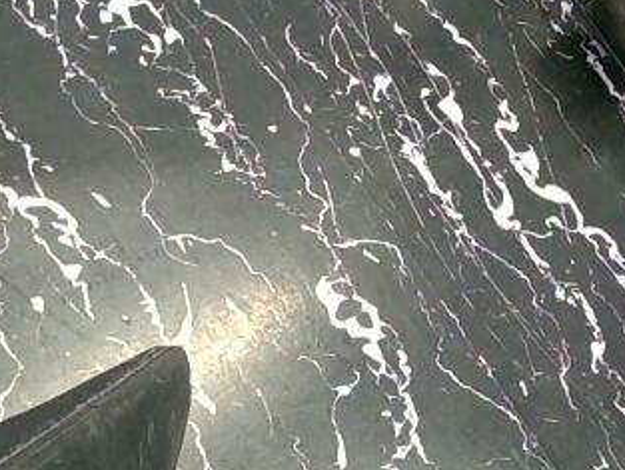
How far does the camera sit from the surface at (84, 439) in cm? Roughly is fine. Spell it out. eleven centimetres
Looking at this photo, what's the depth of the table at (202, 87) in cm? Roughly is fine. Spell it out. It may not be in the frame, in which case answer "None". forty-four centimetres
